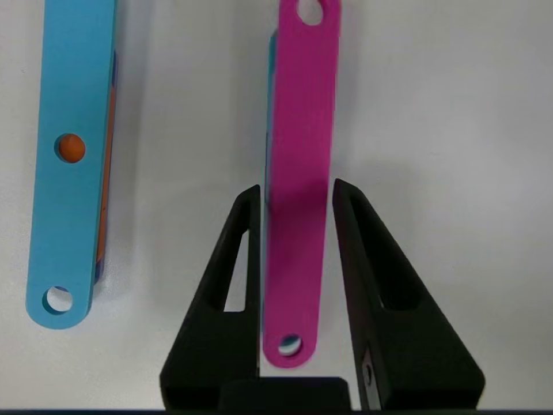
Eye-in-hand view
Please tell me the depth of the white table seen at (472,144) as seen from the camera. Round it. 15 cm
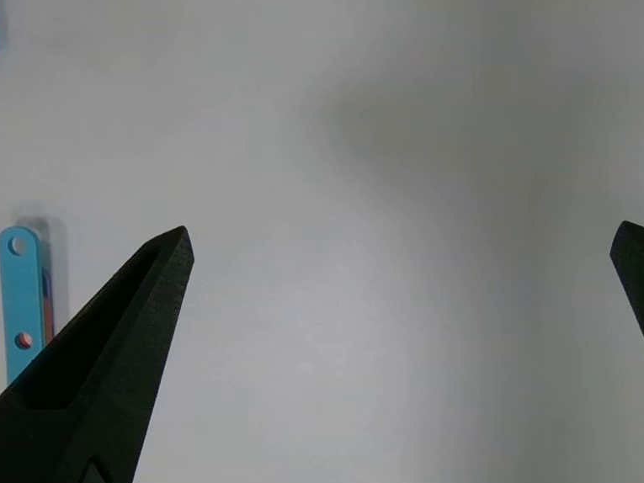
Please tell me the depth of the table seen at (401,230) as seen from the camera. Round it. 27 cm
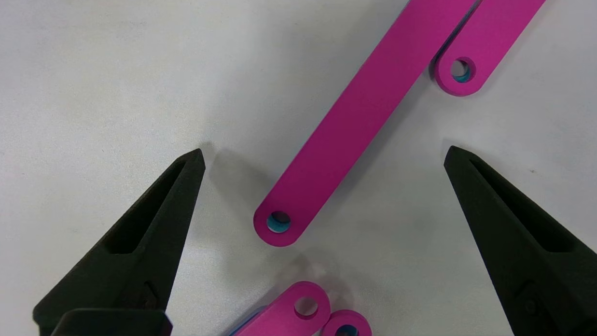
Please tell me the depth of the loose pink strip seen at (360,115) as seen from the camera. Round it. 12 cm
